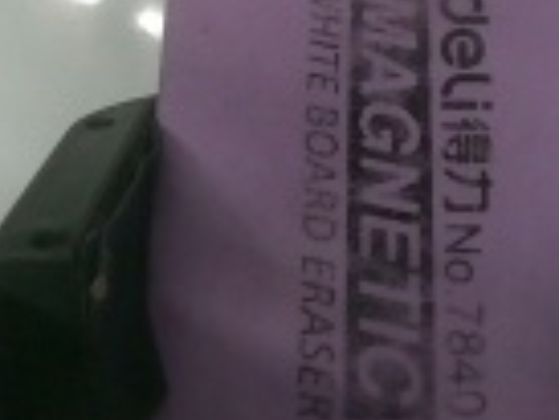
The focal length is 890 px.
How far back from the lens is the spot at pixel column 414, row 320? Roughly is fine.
around 8 centimeters
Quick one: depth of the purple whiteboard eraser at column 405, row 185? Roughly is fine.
around 8 centimeters
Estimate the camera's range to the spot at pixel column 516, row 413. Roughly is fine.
around 8 centimeters
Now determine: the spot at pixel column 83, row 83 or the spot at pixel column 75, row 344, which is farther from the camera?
the spot at pixel column 83, row 83
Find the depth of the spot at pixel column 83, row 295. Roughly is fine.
around 7 centimeters
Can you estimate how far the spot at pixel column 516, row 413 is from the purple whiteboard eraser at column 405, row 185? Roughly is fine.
around 2 centimeters
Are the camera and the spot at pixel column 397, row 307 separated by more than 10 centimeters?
no
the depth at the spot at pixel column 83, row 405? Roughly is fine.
around 7 centimeters
